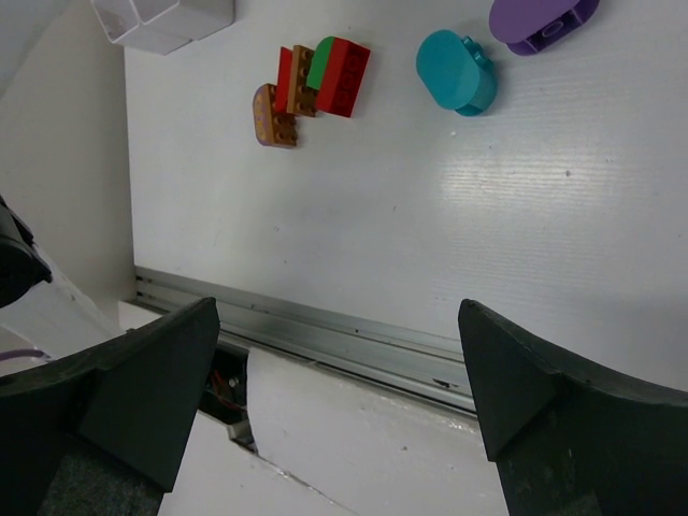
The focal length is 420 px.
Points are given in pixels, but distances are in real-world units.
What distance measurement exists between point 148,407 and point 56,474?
0.030 metres

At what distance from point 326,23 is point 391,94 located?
0.115 m

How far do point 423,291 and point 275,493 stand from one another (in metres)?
0.359

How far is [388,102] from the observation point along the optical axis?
1.242 ft

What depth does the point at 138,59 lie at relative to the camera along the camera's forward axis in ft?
2.214

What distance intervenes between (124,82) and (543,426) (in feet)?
2.870

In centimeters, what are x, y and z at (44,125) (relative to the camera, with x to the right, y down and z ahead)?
(-49.7, -20.9, 67.1)

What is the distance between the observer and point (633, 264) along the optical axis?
0.884 feet

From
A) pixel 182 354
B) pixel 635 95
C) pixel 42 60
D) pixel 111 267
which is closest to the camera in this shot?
pixel 182 354

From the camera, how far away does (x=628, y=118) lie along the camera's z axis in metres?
0.265

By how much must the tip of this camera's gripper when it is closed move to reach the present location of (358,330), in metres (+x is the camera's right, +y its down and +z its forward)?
(0.011, 0.058, 0.282)

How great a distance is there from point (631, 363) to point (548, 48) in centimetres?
22.1

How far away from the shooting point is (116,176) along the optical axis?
0.753 m

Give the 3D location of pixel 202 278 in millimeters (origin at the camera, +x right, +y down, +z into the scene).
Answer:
(-217, 35, 606)

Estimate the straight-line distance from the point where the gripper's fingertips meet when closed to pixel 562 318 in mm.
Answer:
218

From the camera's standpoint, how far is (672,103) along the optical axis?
250mm

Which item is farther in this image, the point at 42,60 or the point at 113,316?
the point at 113,316

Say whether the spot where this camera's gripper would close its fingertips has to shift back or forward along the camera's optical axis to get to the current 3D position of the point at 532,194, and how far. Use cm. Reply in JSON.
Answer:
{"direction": "forward", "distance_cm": 15.6}

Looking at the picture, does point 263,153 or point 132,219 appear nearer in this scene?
point 263,153

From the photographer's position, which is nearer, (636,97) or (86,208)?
(636,97)

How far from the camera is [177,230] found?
0.638 m

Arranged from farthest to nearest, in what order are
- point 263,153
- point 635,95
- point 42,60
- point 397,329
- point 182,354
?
point 42,60 > point 263,153 > point 397,329 > point 635,95 > point 182,354

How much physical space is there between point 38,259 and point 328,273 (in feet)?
0.814

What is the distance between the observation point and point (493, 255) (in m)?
0.328

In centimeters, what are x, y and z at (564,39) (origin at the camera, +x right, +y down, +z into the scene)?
(14.4, -14.7, 28.4)

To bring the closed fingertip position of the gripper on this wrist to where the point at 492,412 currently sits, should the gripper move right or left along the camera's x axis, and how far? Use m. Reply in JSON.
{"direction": "right", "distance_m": 0.044}

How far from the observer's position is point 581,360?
89 mm
